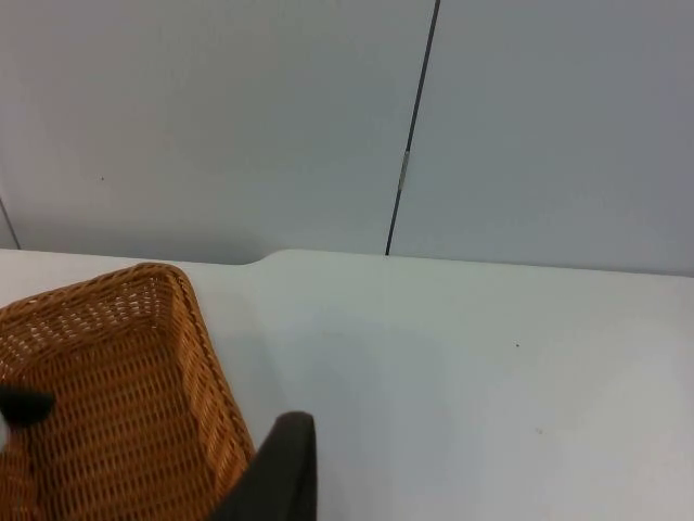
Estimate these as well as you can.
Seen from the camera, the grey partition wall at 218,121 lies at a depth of 23.3 inches.
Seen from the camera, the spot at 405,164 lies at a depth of 24.6 inches.
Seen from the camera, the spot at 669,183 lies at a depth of 25.1 inches.
